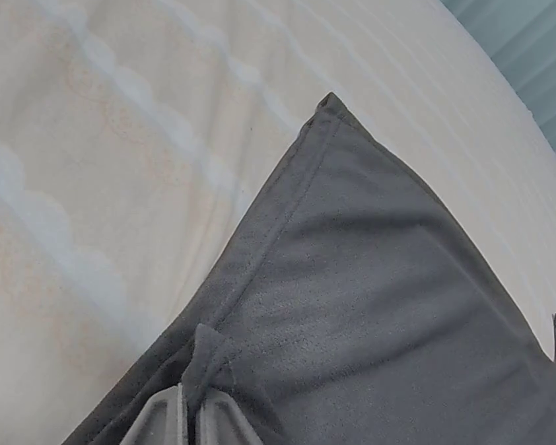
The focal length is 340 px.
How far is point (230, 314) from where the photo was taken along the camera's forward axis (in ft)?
0.436

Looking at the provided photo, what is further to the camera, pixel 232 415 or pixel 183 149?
pixel 183 149

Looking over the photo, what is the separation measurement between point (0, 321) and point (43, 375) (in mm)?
23

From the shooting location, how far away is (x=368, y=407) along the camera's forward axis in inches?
6.11

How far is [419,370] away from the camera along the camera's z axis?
0.612 ft

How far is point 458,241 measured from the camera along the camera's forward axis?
256 millimetres

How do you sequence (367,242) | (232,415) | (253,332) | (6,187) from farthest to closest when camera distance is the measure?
1. (367,242)
2. (253,332)
3. (6,187)
4. (232,415)

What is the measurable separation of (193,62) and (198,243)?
0.366 ft

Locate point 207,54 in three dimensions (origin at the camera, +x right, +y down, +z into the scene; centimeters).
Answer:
(-3.9, -10.2, 19.3)

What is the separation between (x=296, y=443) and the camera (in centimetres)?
12.7

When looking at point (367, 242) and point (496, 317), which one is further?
point (496, 317)

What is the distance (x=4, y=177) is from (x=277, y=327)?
12.5 cm

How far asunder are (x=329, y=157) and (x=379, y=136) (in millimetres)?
82

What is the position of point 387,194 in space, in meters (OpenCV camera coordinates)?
(0.071, -0.018, 0.224)

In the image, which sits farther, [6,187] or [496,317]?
[496,317]

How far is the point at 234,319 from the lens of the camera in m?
0.133

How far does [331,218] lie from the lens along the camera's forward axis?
0.615ft

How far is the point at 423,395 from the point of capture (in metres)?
0.181

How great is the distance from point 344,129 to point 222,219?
11.9 cm

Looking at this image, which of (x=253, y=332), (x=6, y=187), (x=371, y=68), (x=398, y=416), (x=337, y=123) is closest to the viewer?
(x=6, y=187)

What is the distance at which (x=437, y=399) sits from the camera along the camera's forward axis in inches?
7.39

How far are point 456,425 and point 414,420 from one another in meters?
0.047

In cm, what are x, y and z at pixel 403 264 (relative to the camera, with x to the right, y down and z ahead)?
(7.6, 2.5, 20.9)
